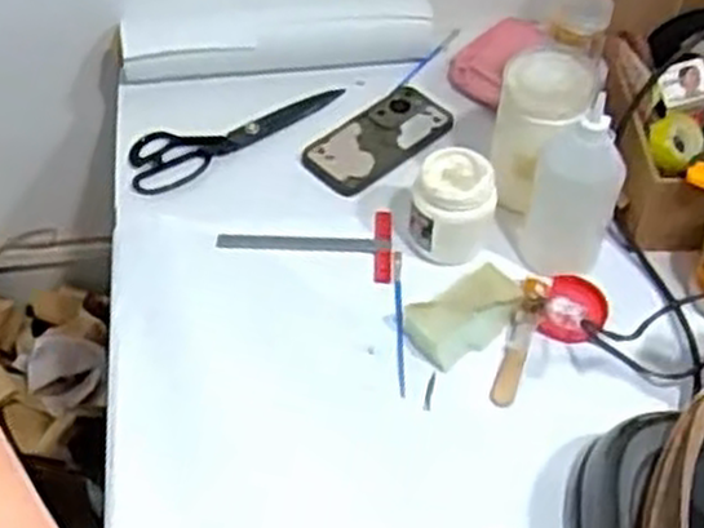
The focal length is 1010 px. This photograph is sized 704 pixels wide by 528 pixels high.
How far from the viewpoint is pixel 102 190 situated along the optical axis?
1.316 meters

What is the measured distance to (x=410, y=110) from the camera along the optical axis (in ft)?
3.634

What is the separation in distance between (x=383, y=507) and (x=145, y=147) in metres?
0.471

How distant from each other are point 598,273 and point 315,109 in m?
0.357

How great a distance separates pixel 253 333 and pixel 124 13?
41.1cm

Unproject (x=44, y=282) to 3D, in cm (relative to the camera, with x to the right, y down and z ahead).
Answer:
(-44.6, 2.6, 145.5)

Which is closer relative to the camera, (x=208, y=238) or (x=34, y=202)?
(x=208, y=238)

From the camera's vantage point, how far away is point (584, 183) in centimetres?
91.7

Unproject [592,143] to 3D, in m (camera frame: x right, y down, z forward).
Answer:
(0.206, -0.103, 0.879)

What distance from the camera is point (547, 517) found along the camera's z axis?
807 mm

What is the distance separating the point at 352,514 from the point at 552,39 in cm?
48.2

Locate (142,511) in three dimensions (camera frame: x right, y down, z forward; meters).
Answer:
(-0.181, 0.214, 0.874)

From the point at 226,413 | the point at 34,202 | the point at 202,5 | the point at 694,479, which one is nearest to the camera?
the point at 694,479

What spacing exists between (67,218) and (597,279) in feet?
2.420

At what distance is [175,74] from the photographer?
114.7cm

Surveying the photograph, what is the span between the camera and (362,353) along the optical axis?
917mm

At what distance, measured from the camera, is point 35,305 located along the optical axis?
148.4 centimetres

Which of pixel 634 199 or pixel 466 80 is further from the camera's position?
pixel 466 80

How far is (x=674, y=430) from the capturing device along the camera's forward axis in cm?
73.9

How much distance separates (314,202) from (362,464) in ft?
0.977

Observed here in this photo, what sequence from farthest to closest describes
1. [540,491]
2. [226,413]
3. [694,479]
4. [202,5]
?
[202,5] > [226,413] > [540,491] > [694,479]

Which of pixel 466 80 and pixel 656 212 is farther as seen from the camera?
pixel 466 80

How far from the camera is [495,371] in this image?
909 millimetres
